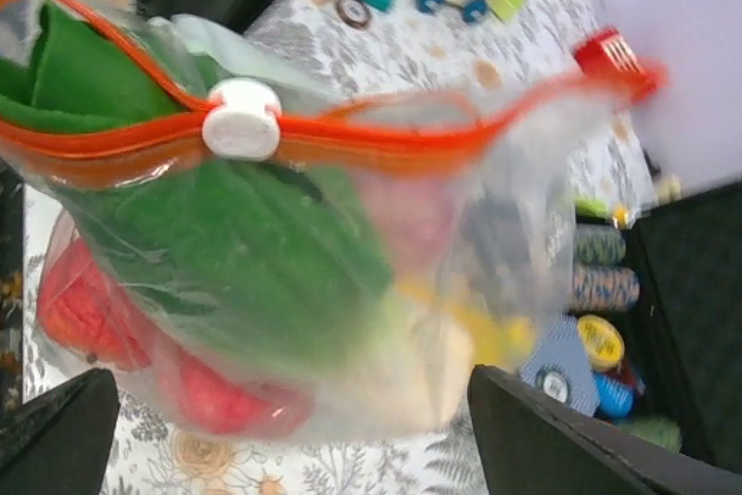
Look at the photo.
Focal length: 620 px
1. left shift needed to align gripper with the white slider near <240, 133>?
yes
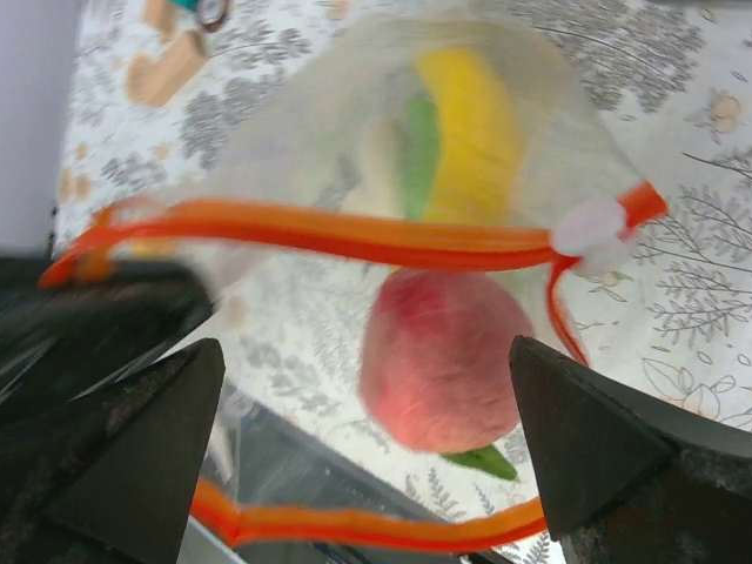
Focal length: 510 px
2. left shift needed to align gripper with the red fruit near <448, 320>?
no
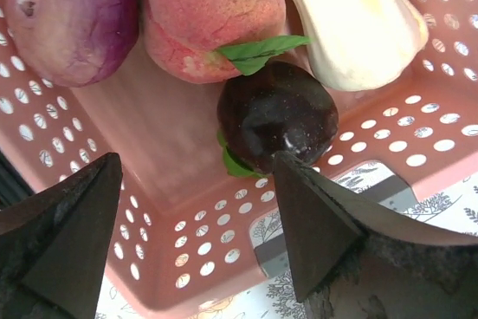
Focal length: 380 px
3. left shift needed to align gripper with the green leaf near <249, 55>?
no
